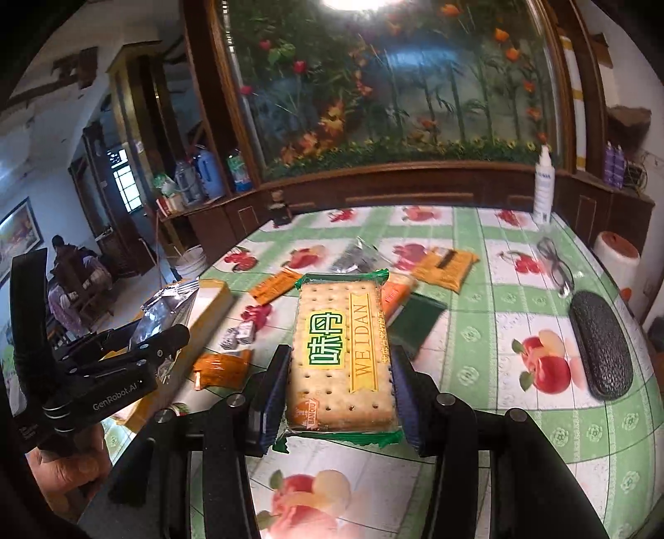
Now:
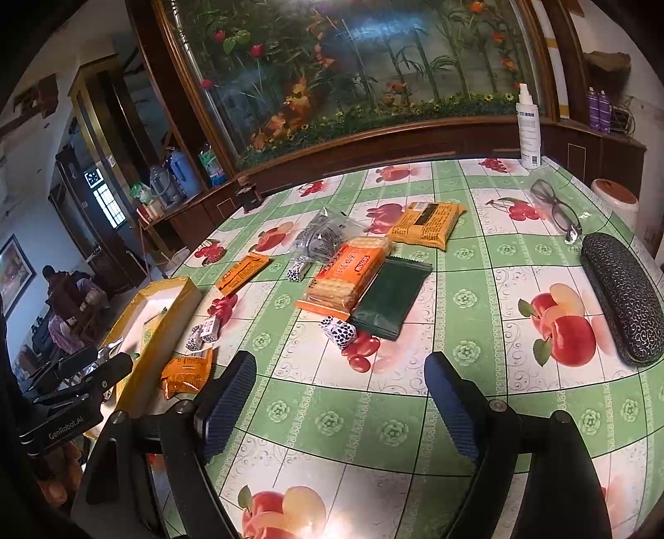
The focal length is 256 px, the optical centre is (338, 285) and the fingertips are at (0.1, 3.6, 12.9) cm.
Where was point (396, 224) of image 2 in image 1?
[420, 265]
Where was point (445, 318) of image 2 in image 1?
[454, 348]
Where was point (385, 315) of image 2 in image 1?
[406, 340]
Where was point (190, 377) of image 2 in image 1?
[226, 373]
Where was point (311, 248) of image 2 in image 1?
[347, 275]
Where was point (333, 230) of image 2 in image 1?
[367, 262]
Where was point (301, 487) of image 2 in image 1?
[331, 471]
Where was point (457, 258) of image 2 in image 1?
[468, 301]
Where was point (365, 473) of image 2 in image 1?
[386, 460]
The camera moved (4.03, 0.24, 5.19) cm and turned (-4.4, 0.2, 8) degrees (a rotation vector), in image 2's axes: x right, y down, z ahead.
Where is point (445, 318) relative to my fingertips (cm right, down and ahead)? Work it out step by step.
Same point in image 1: (454, 348)
Lens distortion: too large to triangulate
Depth ~ 20.8 cm
Right of the camera ~ 9.3 cm
Down from the camera ~ 2.9 cm
From the fingertips = (right, down, depth) - fingertips = (9.3, 2.9, 20.8) - (0.1, 3.6, 12.9) = (9.2, -0.7, 7.9) cm
Between the fingers? no
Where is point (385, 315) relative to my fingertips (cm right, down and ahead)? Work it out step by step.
Same point in image 1: (406, 340)
Lens distortion: too large to triangulate
Depth ~ 22.3 cm
Right of the camera = (x - centre x) * depth / focal length = (385 - 338) * 22.3 / 256 = 4.1 cm
Down from the camera = (y - centre y) * depth / focal length = (315 - 285) * 22.3 / 256 = 2.6 cm
From the fingertips = (right, down, depth) - fingertips = (4.1, 2.6, 22.3) - (0.1, 3.6, 12.9) = (4.0, -1.0, 9.4) cm
Between the fingers? no
